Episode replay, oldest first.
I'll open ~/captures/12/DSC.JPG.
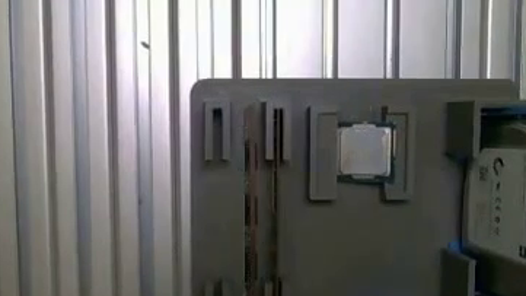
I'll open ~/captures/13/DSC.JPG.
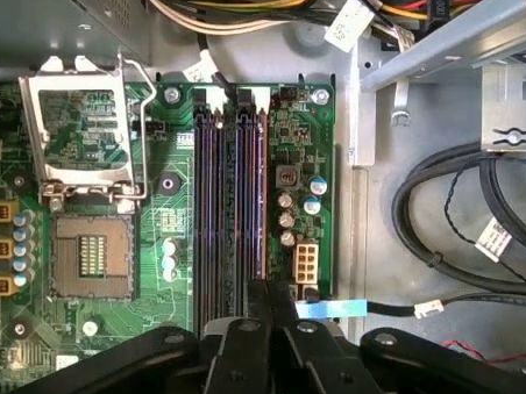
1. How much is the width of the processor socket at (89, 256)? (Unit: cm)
Approximately 4.0 cm
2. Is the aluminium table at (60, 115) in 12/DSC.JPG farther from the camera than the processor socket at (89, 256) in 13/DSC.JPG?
Yes
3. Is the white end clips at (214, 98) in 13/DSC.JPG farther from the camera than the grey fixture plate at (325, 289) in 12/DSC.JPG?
No
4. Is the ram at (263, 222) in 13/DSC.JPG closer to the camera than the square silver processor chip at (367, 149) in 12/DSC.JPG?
Yes
